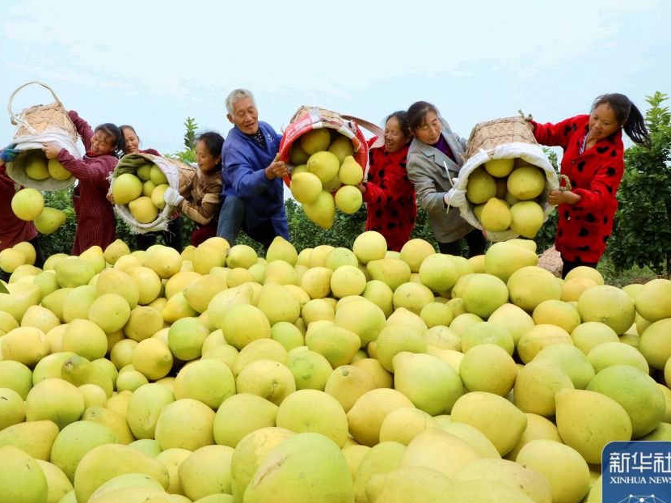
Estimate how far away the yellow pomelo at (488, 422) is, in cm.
156.7
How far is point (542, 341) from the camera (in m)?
2.057
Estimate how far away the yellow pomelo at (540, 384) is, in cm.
172.7
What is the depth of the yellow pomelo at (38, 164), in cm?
406.6
